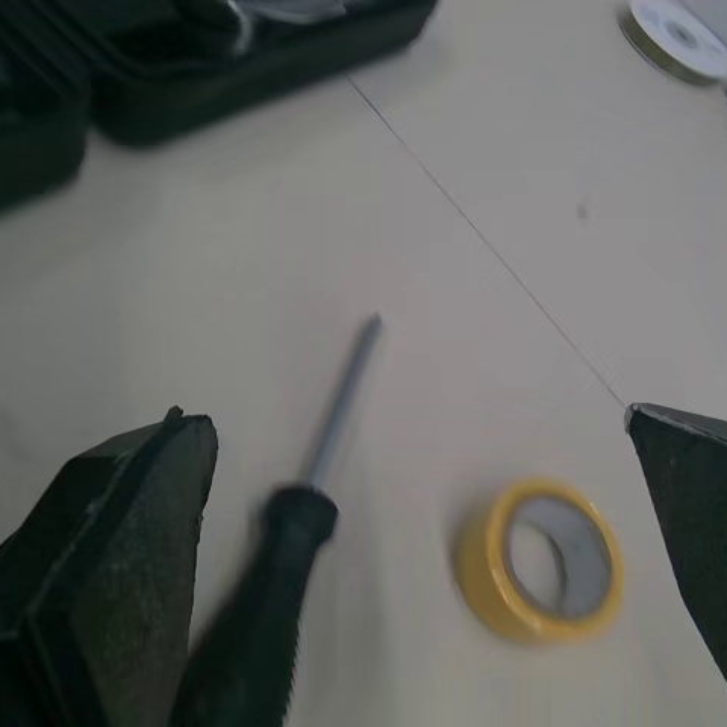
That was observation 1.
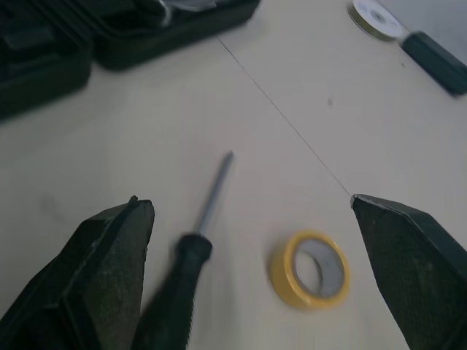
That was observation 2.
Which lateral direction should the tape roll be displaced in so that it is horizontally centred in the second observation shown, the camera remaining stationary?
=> left
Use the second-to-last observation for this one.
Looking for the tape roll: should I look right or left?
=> right
